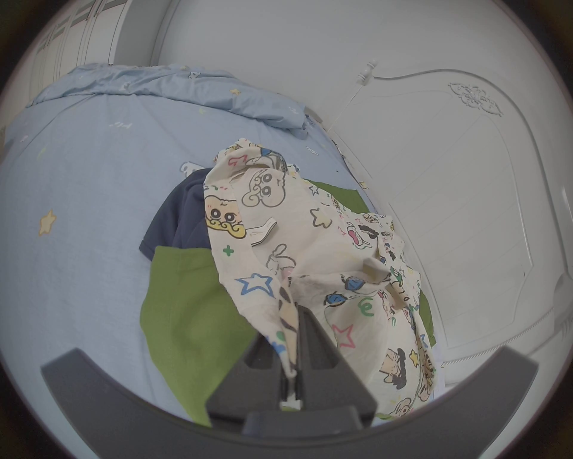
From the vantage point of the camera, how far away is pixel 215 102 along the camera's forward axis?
0.362 meters

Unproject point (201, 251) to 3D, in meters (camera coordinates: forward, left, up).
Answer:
(0.107, 0.063, -0.016)

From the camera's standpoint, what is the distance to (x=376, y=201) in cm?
52.8

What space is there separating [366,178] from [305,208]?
593 mm

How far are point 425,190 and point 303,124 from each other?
0.474 metres

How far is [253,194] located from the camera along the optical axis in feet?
0.435

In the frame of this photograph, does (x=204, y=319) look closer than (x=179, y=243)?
Yes

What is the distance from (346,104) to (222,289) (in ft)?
3.666

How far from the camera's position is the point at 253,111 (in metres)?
0.416

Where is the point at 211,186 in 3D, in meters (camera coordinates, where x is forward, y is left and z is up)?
(0.131, 0.068, 0.040)

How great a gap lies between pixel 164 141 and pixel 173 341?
30.6 centimetres

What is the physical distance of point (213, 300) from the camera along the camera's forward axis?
0.094 metres

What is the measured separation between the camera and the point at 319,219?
4.64 inches

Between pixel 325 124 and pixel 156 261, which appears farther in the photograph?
pixel 325 124

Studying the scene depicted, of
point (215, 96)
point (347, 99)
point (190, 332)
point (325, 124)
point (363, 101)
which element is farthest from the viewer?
point (325, 124)

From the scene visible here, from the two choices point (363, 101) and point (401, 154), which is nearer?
point (401, 154)

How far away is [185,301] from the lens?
0.086 m

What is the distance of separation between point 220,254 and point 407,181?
0.580 metres

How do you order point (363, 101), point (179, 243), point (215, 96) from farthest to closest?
point (363, 101) → point (215, 96) → point (179, 243)

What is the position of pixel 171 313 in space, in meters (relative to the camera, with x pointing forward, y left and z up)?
(0.078, 0.074, -0.054)

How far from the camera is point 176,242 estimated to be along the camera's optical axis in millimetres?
120

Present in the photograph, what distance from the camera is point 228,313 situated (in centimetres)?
9.4

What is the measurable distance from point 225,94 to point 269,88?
3.449ft
